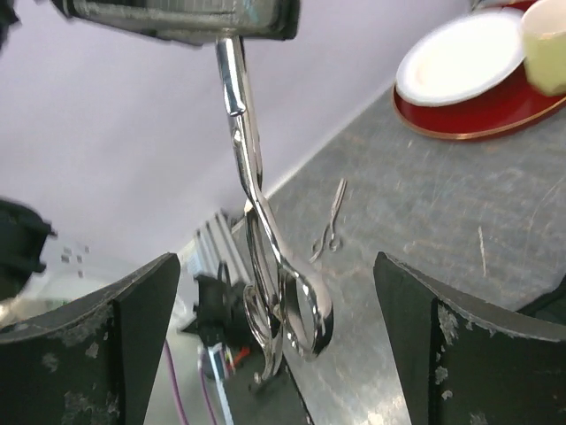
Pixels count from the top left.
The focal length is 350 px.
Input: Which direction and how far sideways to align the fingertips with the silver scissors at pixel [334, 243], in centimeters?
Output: right by 9.4 cm
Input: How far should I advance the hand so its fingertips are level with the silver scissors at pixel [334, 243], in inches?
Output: 10.2 in
